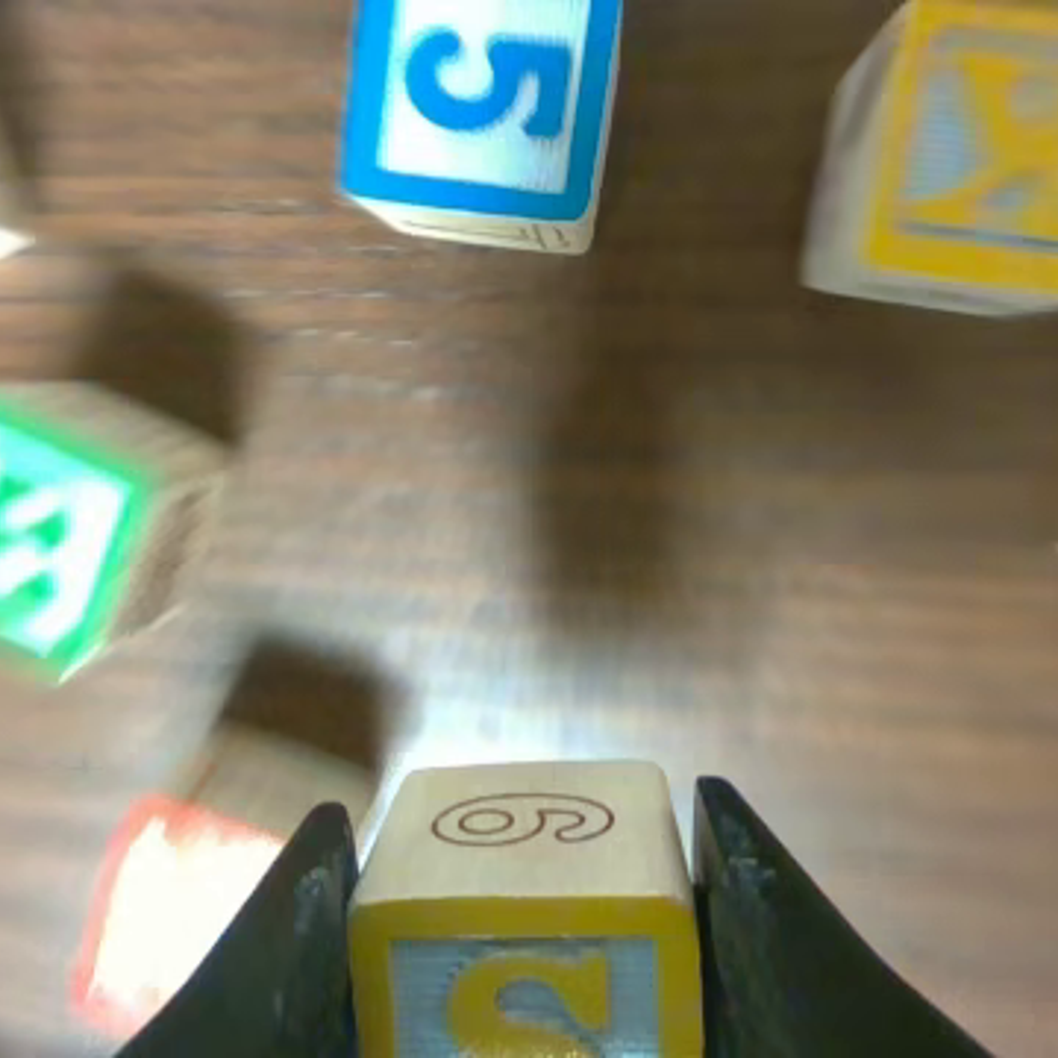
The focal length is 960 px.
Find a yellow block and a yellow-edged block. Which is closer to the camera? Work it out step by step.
Yellow block: at (1044, 89), depth ~ 10.4 cm
Yellow-edged block: at (521, 915), depth ~ 7.7 cm
Depths: 7.7 < 10.4
Answer: yellow-edged block
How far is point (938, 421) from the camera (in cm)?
14.0
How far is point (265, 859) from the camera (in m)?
0.130
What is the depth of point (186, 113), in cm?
14.6
